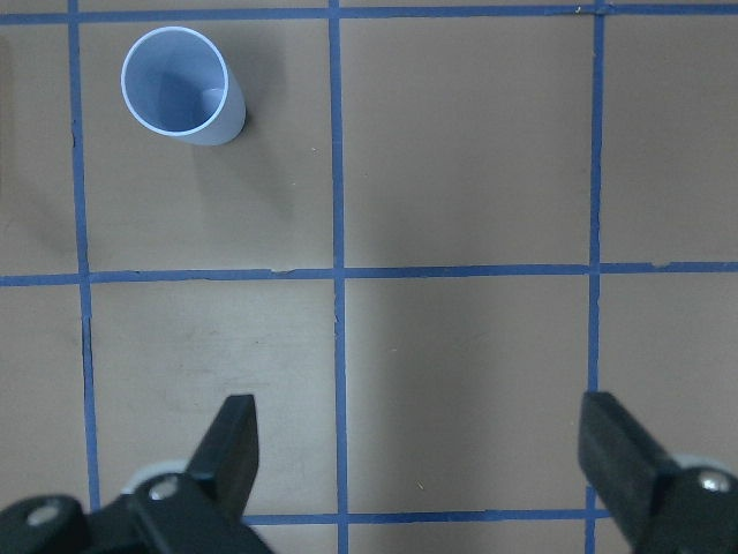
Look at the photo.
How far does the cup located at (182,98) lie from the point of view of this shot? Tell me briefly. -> Looks like 48cm.
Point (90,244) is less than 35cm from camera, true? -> Nope.
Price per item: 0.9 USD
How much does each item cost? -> 0.9 USD
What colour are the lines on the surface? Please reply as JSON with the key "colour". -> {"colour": "blue"}
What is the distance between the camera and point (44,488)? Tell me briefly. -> It's about 52cm away.
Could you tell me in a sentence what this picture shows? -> A light blue cup lies on a greyish-brown surface marked with a grid of lines, with two dark gripper fingers at the bottom of the view.
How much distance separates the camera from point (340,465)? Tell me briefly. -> Maybe 52cm.
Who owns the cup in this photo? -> I can't tell from the photo who owns it.
